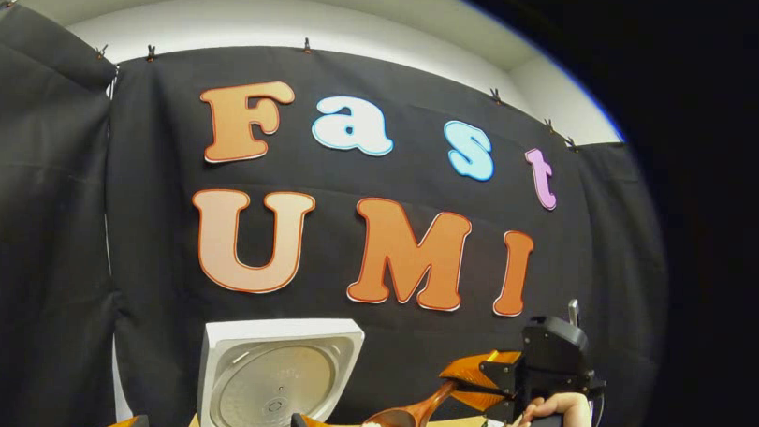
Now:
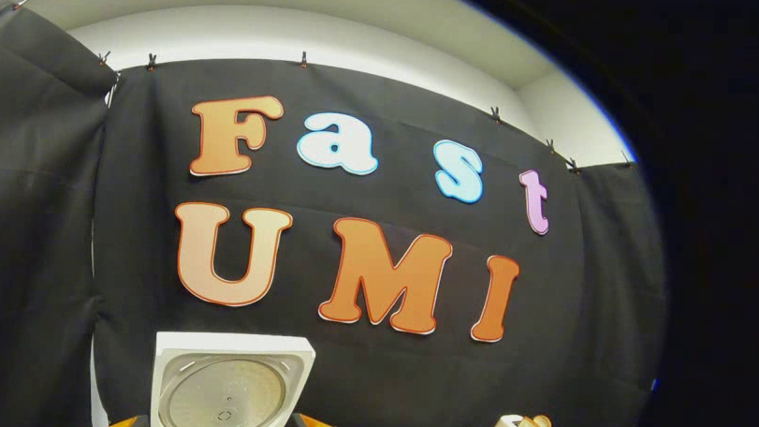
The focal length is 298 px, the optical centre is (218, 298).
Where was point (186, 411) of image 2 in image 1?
[236, 405]
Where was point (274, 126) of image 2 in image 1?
[287, 111]
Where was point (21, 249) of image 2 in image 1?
[35, 248]
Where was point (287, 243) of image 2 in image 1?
[311, 226]
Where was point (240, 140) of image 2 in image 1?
[253, 126]
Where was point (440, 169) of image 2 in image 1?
[452, 148]
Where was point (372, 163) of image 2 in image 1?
[388, 144]
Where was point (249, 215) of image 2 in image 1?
[270, 200]
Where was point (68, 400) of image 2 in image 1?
[93, 404]
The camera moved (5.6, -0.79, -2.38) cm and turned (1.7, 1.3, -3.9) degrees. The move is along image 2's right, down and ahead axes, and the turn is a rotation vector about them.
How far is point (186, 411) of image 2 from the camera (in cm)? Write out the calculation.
Same point in image 1: (236, 405)
Lens distortion: too large to triangulate
Estimated depth ≈ 43.0 cm
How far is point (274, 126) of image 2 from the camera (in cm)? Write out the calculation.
Same point in image 1: (287, 111)
Lens distortion: too large to triangulate
Estimated depth ≈ 75.1 cm
